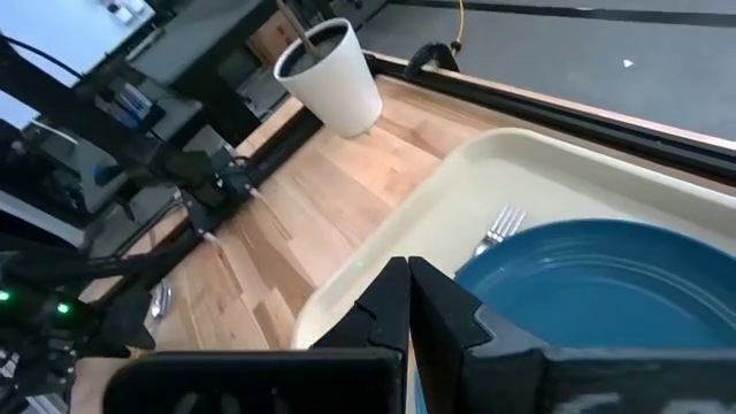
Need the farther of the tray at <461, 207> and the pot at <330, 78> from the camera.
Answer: The pot.
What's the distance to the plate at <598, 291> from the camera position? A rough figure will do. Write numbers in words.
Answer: Thirty centimetres.
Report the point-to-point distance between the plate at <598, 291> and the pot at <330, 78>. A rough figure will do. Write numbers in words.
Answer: Forty centimetres.
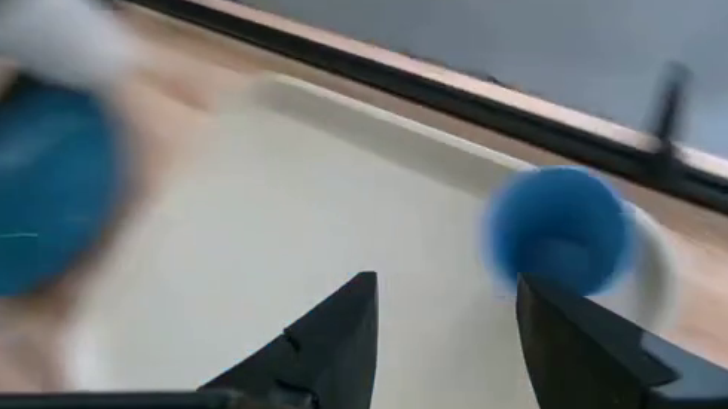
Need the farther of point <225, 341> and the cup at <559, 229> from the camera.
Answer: Point <225, 341>.
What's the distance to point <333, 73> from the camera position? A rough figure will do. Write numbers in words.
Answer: Fifty-one centimetres.
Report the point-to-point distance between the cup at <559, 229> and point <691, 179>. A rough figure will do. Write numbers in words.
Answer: Eleven centimetres.
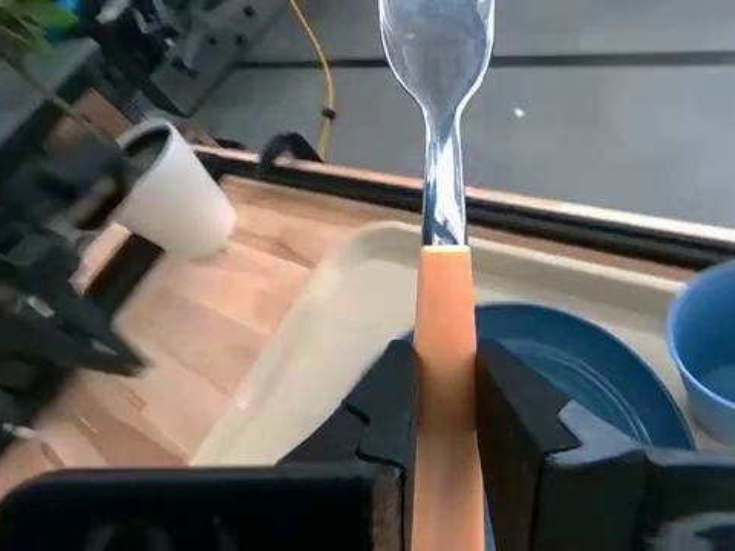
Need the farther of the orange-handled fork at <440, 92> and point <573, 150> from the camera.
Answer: Point <573, 150>.
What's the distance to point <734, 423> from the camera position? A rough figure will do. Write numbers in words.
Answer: Twenty-four centimetres.
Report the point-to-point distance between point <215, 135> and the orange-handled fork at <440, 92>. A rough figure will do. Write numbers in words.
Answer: Two hundred eighty-one centimetres.
